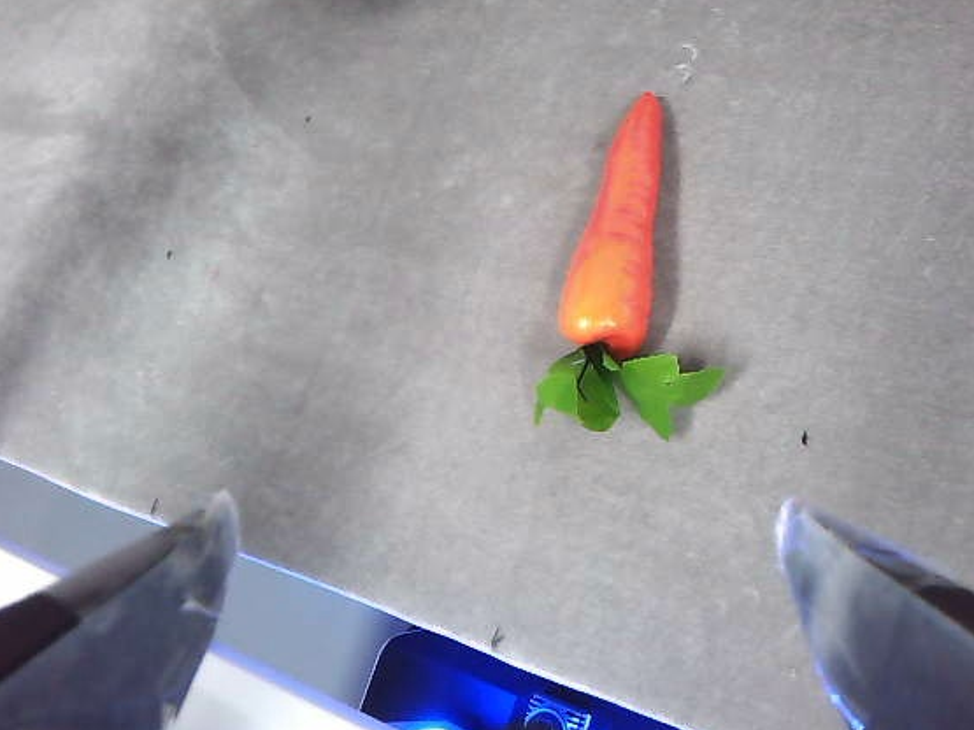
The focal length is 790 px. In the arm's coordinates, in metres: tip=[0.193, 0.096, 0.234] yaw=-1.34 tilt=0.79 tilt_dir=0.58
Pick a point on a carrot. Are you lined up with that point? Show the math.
Carrot: at (615, 241)
Spot straight below the gripper: (682, 613)
Gap right in the picture ≈ -0.015 m
Gap up in the picture ≈ 0.159 m
Picture right, in the arm's axes = (cos(yaw), sin(yaw)) = (cos(-1.34), sin(-1.34)) = (0.229, -0.973)
Picture up, in the arm's axes = (-sin(yaw), cos(yaw)) = (0.973, 0.229)
Move = gap right · picture right + gap up · picture up = -0.015 · (0.229, -0.973) + 0.159 · (0.973, 0.229) = (0.151, 0.051) m
New position = tip + move = (0.193, 0.096) + (0.151, 0.051) = (0.344, 0.147) m
Distance to move = √(0.151² + 0.051²) = 0.159 m
Lined up (within 0.02 m)? 0.159 ≥ 0.02, so no
